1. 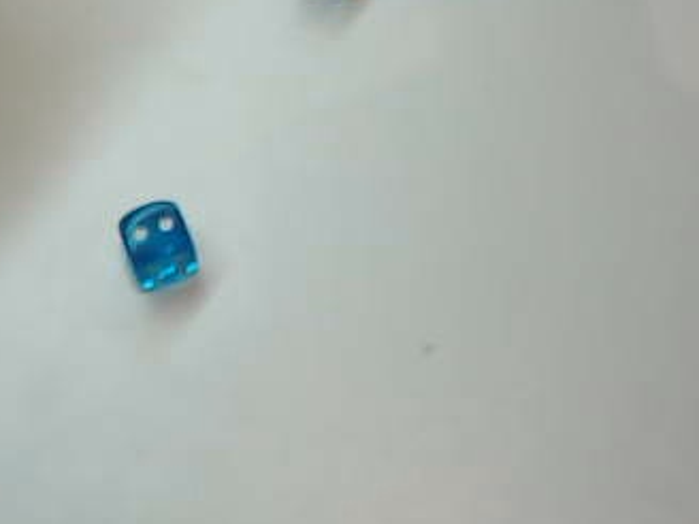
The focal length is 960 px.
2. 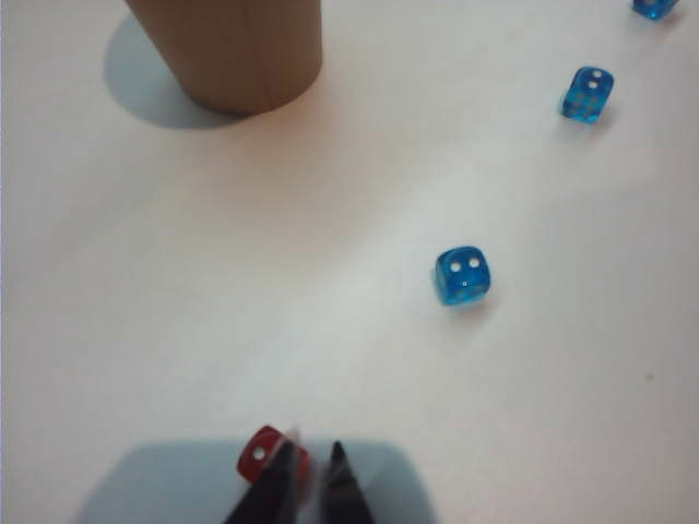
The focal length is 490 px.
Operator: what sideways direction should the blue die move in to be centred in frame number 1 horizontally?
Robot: Right.
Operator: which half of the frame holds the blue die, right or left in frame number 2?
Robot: Right.
